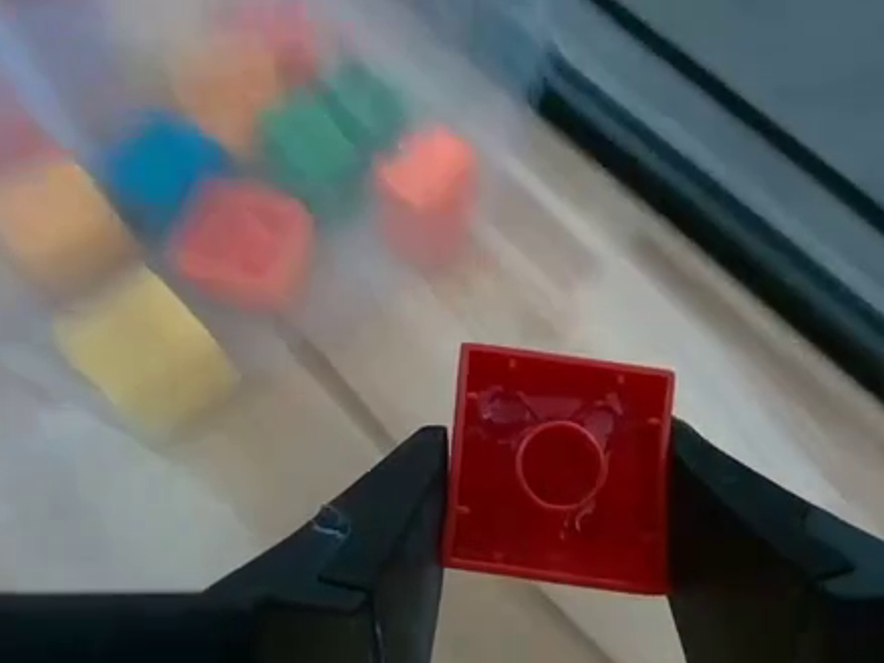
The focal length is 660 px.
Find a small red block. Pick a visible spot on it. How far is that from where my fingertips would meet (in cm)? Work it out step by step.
Where the fingertips would meet: pixel (561, 457), depth ≈ 10.9 cm
Small red block: pixel (560, 444), depth ≈ 9.6 cm
Forward = object depth - fingertip depth = 9.6 - 10.9 = -1.3 cm
Right of the fingertips ≈ -0.1 cm
Down from the fingertips ≈ -0.4 cm
Distance = sqrt(forward^2 + right^2 + down^2) = sqrt((-1.3)^2 + (-0.1)^2 + (-0.4)^2) = 1.4 cm
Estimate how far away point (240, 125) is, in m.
0.22
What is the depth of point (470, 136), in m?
0.27
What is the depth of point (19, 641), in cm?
3.5
